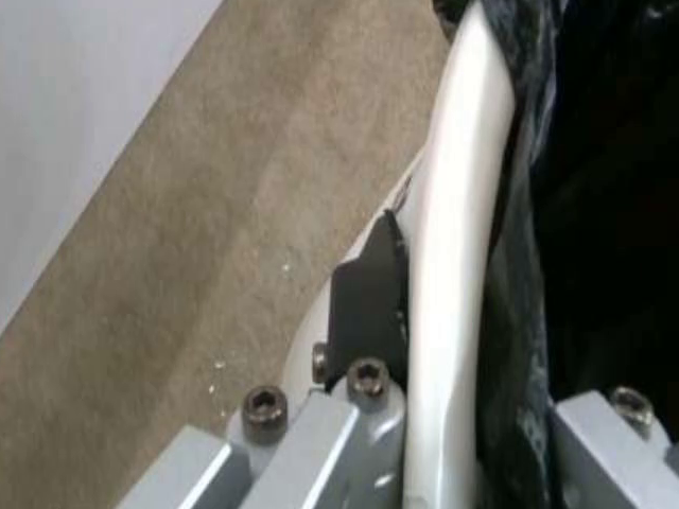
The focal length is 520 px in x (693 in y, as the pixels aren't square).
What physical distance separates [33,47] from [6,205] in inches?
3.89

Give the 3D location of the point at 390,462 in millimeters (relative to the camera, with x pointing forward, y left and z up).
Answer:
(96, -10, -29)

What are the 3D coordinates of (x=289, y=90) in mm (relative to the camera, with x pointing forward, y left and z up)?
(718, 68, 168)

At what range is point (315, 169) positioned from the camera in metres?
0.688

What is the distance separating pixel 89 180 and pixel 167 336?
143 millimetres

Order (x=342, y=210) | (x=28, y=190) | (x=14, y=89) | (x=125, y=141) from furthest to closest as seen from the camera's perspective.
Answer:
(x=342, y=210)
(x=125, y=141)
(x=28, y=190)
(x=14, y=89)

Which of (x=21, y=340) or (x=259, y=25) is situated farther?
(x=259, y=25)

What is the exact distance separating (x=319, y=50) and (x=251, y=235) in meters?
0.267

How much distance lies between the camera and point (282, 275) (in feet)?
2.017

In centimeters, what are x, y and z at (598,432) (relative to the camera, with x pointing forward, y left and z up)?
(8.6, -4.4, -2.3)

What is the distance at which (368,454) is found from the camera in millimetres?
93

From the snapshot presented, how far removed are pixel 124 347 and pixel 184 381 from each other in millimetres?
62

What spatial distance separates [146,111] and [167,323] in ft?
0.628

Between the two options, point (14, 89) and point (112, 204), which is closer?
point (14, 89)

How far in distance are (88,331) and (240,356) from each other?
147mm

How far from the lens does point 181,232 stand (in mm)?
584

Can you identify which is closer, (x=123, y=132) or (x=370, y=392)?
(x=370, y=392)

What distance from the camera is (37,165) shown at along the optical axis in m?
0.438

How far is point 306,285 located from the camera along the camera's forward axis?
619 millimetres

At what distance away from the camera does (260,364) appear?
56.7 cm

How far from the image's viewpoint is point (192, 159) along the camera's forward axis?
2.044 feet

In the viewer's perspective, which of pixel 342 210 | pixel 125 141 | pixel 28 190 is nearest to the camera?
pixel 28 190

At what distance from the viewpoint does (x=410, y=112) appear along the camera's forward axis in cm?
78.9
